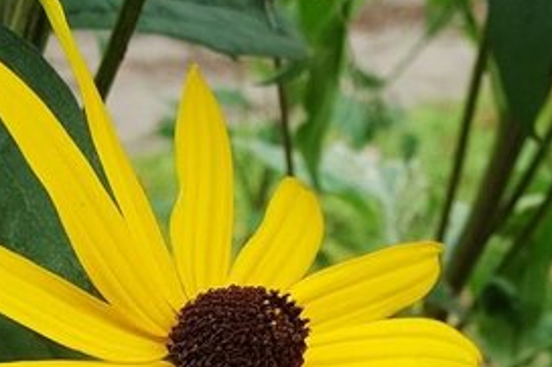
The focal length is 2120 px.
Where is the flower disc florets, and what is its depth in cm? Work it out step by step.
Position in the image: (240, 349)
Edge pixels: (169, 353), (305, 345)
Span in the image = √((305 - 169)² + (353 - 345)²) = 136 px
Real span ≈ 1.6 cm
Distance from the camera = focal length · real span / span in the image = 2120 · 1.6 / 136 = 24.9 cm
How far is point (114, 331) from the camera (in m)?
0.24
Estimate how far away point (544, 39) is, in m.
0.31
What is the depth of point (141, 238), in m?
0.25
